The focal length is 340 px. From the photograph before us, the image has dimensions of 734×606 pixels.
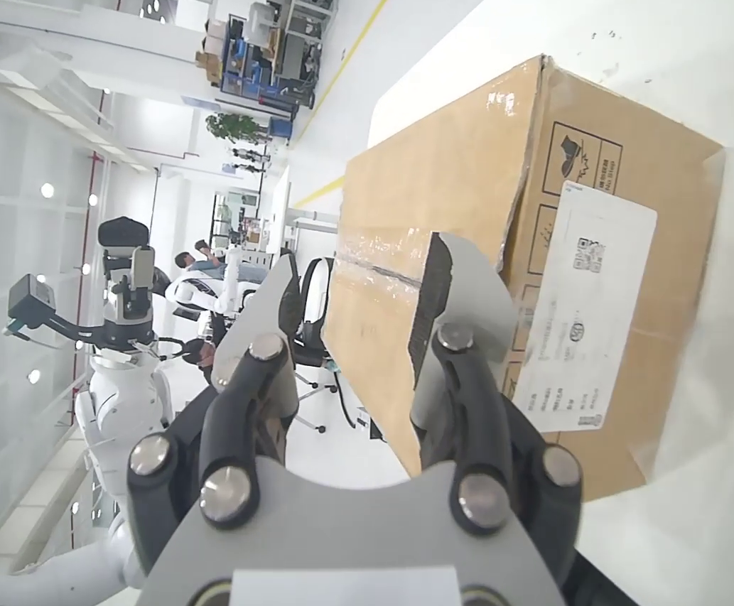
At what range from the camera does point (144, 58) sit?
4.681 m

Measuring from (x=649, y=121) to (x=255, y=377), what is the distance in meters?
0.219

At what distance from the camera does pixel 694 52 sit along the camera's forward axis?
7.62 inches

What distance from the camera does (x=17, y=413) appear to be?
16.723ft

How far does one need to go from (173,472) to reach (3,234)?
6.831 meters

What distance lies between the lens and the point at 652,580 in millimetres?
212

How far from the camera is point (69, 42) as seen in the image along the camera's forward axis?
4.235 metres

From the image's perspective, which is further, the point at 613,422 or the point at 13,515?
the point at 13,515

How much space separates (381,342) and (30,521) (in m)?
7.315

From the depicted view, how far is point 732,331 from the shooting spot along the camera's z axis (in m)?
0.186

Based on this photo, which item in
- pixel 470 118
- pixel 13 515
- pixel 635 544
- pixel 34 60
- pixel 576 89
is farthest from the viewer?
pixel 13 515

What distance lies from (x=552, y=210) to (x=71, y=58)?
22.992ft

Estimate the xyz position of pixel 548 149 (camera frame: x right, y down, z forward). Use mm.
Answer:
(82, -69, 145)

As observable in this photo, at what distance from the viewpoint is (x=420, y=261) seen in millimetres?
223

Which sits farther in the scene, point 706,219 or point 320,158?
point 320,158

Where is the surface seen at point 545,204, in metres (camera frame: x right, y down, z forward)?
(0.082, -0.045, 0.152)

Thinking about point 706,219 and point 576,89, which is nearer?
point 576,89

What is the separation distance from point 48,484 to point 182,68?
274.65 inches

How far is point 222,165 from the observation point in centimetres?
683.5

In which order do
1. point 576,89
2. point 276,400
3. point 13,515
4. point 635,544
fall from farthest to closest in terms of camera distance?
1. point 13,515
2. point 635,544
3. point 576,89
4. point 276,400

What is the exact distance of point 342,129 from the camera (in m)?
3.370

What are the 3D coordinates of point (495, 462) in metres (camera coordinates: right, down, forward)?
(0.023, 0.029, 0.065)

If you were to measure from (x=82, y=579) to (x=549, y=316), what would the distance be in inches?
27.51
